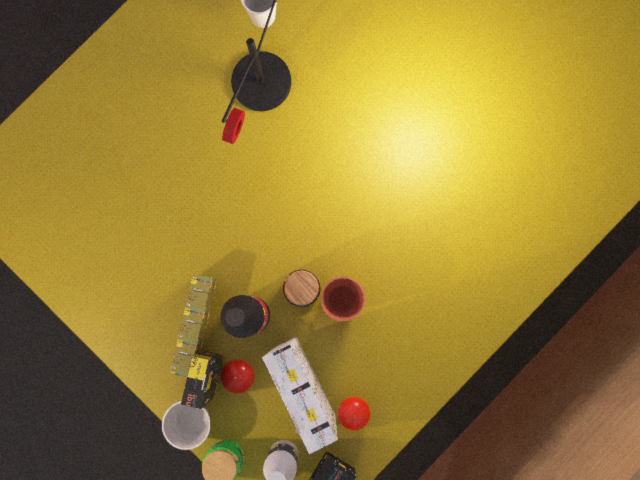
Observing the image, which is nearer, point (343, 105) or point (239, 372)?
point (239, 372)

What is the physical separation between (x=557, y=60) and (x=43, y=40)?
63.51 inches

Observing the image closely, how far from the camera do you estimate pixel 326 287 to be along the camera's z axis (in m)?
1.524

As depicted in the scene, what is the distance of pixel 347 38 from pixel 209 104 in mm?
314

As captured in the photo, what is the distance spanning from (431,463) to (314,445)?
1.202 meters

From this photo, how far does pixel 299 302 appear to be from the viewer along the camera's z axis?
5.030 ft

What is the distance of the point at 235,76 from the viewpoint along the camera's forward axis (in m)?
1.652

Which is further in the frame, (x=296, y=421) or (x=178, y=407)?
(x=178, y=407)

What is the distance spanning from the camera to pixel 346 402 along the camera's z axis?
1567 mm

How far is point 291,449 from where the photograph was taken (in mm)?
1535

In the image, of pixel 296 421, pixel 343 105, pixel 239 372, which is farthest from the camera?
pixel 343 105

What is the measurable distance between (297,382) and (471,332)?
0.457m

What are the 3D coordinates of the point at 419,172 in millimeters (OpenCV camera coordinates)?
(201, -137, 1648)

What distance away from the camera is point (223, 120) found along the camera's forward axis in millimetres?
1432

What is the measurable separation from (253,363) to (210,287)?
0.605ft

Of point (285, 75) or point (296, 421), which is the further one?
point (285, 75)

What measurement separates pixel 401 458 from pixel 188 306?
44.36 inches

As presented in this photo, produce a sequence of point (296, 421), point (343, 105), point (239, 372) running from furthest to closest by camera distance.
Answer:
1. point (343, 105)
2. point (239, 372)
3. point (296, 421)

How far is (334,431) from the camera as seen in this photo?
1.337m

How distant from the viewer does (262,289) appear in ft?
5.351

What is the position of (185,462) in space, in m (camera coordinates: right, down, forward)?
(-0.399, 0.661, 2.418)

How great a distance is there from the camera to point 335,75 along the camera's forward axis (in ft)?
5.463

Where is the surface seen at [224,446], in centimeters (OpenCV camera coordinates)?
(-17.9, 38.7, 152.7)
